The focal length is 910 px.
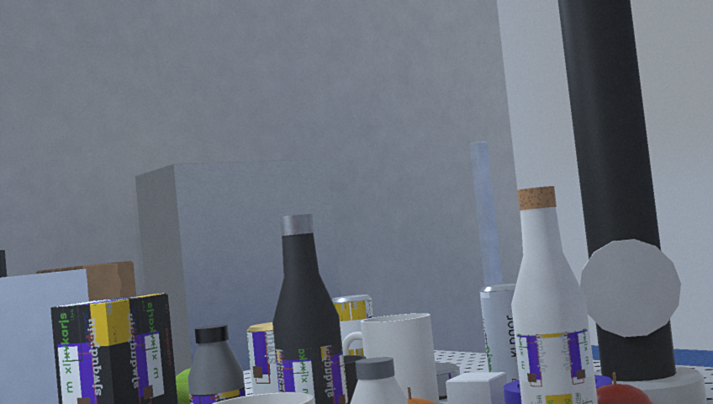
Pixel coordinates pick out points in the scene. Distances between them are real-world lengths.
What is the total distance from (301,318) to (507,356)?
1.144ft

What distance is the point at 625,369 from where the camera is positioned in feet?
3.003

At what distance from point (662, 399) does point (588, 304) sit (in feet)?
0.371

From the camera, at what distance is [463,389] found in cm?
93.8

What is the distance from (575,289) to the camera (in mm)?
725

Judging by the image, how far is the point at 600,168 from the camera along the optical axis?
92.6 cm

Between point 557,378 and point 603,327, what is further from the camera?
point 603,327

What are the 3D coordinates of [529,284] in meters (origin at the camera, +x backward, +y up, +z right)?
(-0.727, -0.066, 0.138)

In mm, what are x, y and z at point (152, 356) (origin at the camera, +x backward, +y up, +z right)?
(-847, -144, -190)

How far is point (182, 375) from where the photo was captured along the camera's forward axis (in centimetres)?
104.9

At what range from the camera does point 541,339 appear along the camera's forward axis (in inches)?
28.16

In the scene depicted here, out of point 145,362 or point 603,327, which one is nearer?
point 145,362

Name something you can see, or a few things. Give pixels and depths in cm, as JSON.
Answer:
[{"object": "mug", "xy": [404, 348], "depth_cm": 103.2}, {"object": "bottle", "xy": [214, 368], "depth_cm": 79.6}]

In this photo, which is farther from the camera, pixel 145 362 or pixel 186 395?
pixel 186 395

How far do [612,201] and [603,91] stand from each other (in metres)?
0.112

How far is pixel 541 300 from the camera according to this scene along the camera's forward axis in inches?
28.21

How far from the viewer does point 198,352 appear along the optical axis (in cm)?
80.7

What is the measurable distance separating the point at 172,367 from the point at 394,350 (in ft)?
0.890
